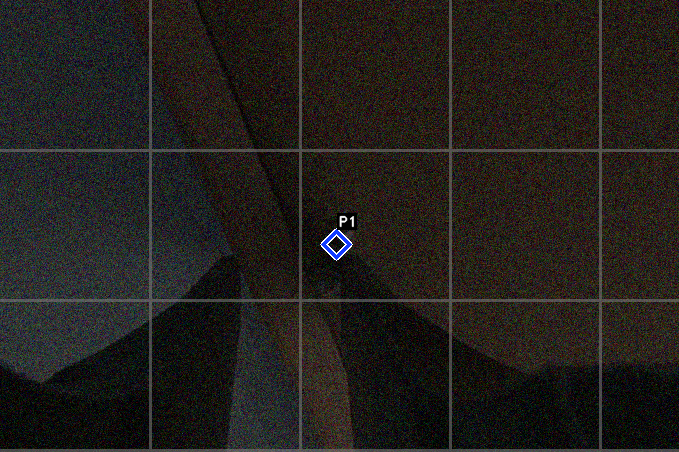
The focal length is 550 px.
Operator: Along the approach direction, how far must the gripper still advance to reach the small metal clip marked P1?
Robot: 0.7 cm along the approach axis.
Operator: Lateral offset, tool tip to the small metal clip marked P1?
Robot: 1.3 cm to the right.
